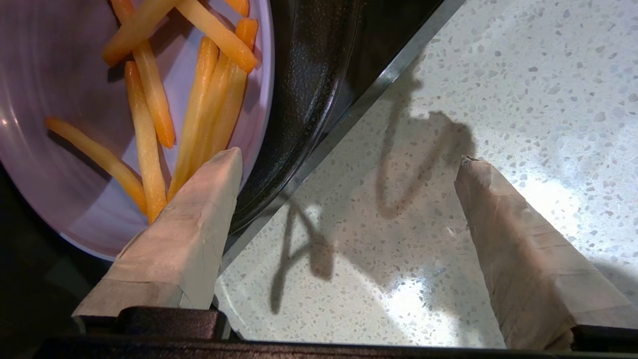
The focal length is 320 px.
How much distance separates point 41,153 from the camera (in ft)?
0.61

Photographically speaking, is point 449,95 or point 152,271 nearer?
point 152,271

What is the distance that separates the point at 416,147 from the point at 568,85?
7.4cm

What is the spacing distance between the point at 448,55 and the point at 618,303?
5.12 inches

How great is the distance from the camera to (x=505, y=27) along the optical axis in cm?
15.1

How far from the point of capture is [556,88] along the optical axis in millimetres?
149

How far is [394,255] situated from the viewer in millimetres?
193

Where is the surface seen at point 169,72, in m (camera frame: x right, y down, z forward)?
(-0.087, -0.062, 0.185)

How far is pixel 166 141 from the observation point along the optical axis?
7.08 inches

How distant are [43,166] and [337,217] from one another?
0.580ft

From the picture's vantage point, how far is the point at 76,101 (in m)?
0.19

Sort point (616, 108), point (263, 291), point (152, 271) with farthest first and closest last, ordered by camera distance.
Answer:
1. point (263, 291)
2. point (616, 108)
3. point (152, 271)

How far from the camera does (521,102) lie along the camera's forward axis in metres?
0.15

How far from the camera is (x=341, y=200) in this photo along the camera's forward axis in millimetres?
203

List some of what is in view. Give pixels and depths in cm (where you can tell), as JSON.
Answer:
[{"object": "dark turntable", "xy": [309, 75]}, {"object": "fries", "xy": [150, 125], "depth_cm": 18.0}]

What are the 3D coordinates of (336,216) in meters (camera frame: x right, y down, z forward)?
(0.010, 0.023, 0.207)

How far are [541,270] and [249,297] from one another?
20.8cm
